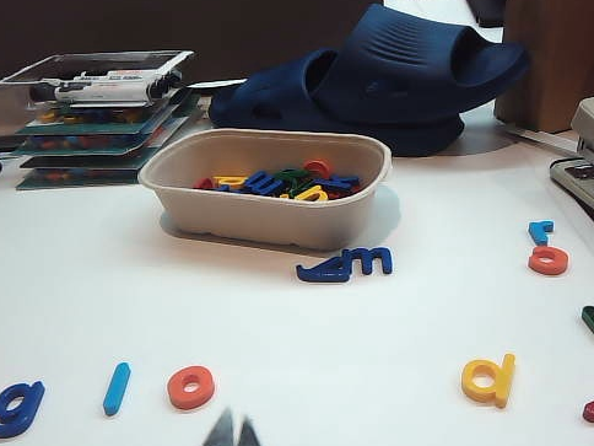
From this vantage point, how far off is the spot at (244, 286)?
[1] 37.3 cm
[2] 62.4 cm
[1] 37.3 cm
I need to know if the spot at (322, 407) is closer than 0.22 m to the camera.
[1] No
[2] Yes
[1] No
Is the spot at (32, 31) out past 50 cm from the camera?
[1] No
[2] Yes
[2] Yes
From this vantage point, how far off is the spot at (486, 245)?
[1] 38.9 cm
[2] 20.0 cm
[1] 38.9 cm
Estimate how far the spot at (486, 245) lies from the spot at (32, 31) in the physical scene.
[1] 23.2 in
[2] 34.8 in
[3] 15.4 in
[1] 23.2 in
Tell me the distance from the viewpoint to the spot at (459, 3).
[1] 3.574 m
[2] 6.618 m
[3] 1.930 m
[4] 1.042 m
[4] 1.042 m
